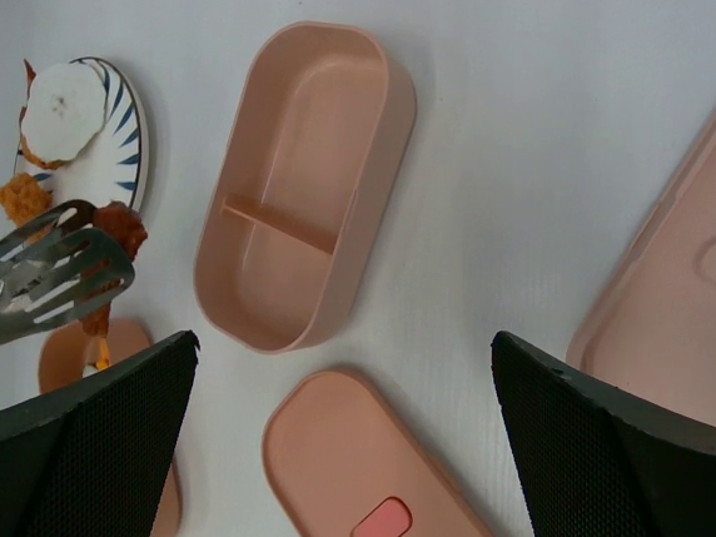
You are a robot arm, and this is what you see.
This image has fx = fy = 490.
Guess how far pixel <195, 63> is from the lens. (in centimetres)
38.4 centimetres.

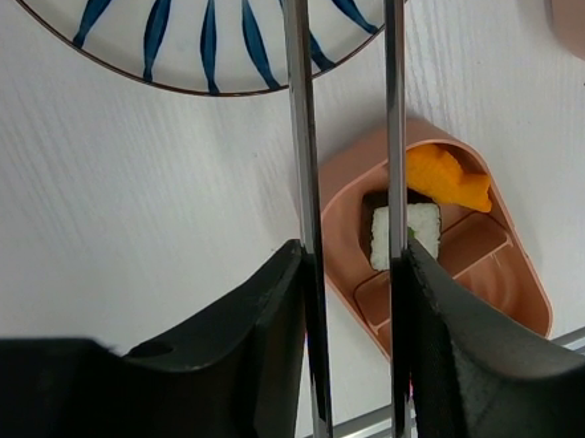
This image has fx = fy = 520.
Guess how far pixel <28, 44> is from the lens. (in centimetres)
23.2 centimetres.

